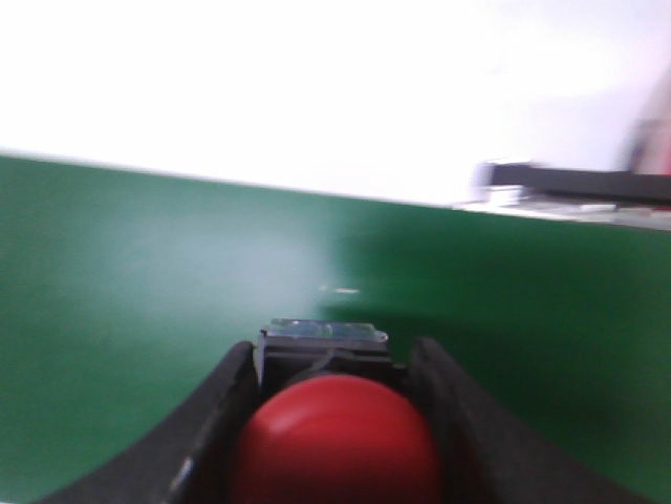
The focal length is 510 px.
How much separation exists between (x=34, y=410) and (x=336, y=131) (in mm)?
195

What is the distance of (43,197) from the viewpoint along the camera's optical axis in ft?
0.725

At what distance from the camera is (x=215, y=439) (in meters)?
0.079

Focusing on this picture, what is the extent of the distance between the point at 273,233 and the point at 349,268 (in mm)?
35

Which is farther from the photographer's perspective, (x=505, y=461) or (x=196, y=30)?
(x=196, y=30)

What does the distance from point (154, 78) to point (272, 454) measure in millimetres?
262

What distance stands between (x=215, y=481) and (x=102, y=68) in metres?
0.282

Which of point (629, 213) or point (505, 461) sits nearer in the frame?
point (505, 461)

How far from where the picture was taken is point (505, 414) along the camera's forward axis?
0.273 ft

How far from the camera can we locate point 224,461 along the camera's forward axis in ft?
0.279

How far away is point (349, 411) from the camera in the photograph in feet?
0.284

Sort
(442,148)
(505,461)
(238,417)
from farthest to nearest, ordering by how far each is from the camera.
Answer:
(442,148)
(238,417)
(505,461)

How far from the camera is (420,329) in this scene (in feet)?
0.682

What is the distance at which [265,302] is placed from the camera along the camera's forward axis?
0.212 m

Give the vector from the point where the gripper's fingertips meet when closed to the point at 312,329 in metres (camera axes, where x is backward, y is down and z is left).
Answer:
(-0.006, -0.011, 0.008)

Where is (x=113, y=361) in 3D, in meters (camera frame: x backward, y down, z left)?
(-0.217, 0.051, 0.091)

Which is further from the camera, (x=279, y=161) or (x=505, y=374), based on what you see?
(x=279, y=161)

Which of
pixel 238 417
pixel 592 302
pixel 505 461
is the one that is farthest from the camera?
pixel 592 302

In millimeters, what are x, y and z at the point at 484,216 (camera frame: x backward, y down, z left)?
(-206, -9, -61)

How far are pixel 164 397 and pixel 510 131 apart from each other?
0.214m

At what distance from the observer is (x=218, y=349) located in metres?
0.214

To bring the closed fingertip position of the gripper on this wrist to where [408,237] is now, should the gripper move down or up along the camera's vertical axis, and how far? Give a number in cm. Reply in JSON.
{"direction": "up", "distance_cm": 3.3}

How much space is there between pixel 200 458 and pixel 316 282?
0.141 m

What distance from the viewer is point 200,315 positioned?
0.704ft

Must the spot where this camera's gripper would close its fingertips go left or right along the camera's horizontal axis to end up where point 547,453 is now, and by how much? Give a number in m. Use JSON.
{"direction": "right", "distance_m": 0.027}

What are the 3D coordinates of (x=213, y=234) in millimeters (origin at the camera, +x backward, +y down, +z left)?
(-215, -2, 49)

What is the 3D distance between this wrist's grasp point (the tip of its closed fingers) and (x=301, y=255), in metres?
0.100
